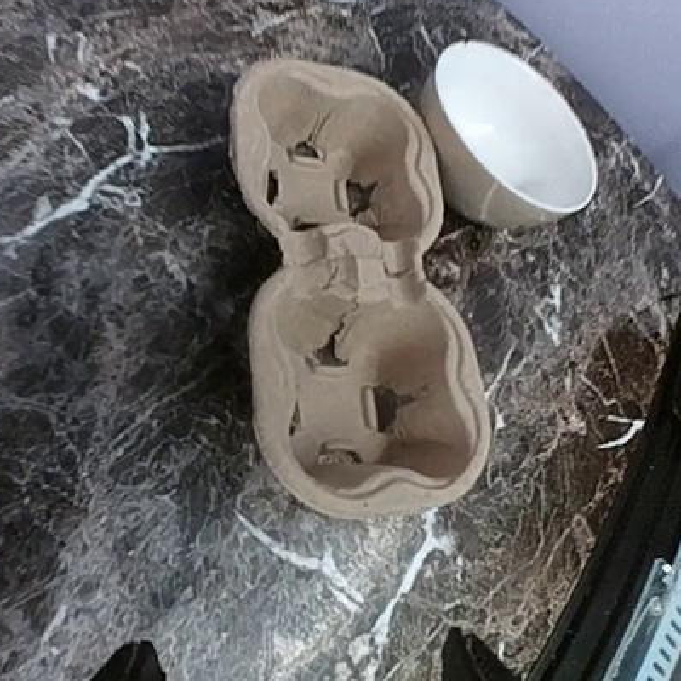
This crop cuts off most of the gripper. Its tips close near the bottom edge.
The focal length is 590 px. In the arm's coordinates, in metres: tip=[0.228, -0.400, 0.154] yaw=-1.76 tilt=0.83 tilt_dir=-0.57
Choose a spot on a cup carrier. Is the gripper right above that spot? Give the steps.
Cup carrier: pixel (353, 290)
Going straight down, the gripper lands at: (167, 604)
Offset right in the picture ~ 0.066 m
Offset up in the picture ~ 0.126 m
Picture right, in the arm's axes = (cos(yaw), sin(yaw)) = (cos(-1.76), sin(-1.76)) = (-0.188, -0.982)
Picture up, in the arm's axes = (-sin(yaw), cos(yaw)) = (0.982, -0.188)
Move = offset right * picture right + offset up * picture up = 0.066 * (-0.188, -0.982) + 0.126 * (0.982, -0.188) = (0.111, -0.089) m
New position = tip + move = (0.228, -0.400) + (0.111, -0.089) = (0.339, -0.489) m
Distance to move = sqrt(0.111**2 + (-0.089)**2) = 0.142 m
Lined up (within 0.02 m)? 0.142 >= 0.02, so no
